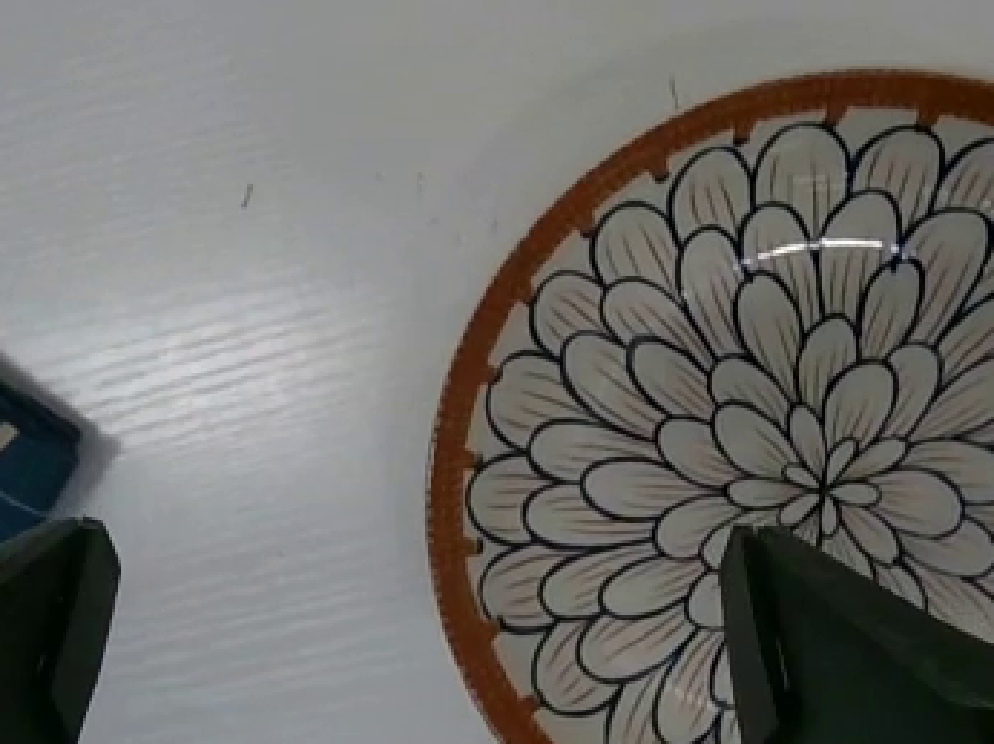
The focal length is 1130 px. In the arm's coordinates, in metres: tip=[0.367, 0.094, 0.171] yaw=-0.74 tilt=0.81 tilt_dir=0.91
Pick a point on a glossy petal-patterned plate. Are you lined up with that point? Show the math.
Glossy petal-patterned plate: at (906, 320)
Going straight down, the gripper lands at: (481, 449)
Offset right in the image ~ 0.107 m
Offset up in the image ~ 0.031 m
Image right, in the arm's axes = (cos(yaw), sin(yaw)) = (cos(-0.74), sin(-0.74)) = (0.738, -0.674)
Image up, in the arm's axes = (-sin(yaw), cos(yaw)) = (0.674, 0.738)
Move = offset right * image right + offset up * image up = 0.107 * (0.738, -0.674) + 0.031 * (0.674, 0.738) = (0.100, -0.049) m
New position = tip + move = (0.367, 0.094) + (0.100, -0.049) = (0.467, 0.045) m
Distance to move = sqrt(0.100**2 + (-0.049)**2) = 0.111 m
Lined up (within 0.02 m)? 0.111 >= 0.02, so no
